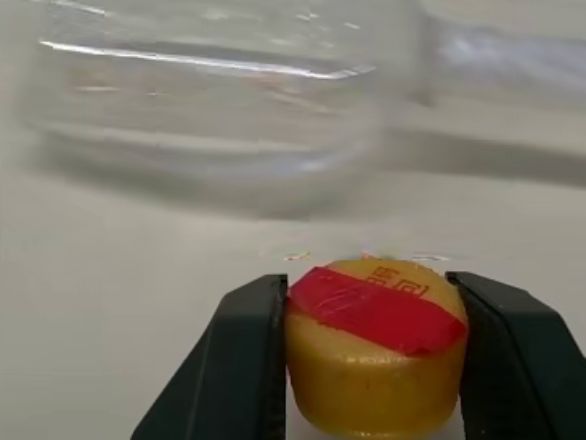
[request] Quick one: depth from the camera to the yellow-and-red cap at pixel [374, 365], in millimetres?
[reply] 78 millimetres
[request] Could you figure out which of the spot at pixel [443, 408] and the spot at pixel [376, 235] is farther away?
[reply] the spot at pixel [376, 235]
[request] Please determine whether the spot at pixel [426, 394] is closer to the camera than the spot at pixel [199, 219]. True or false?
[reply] true
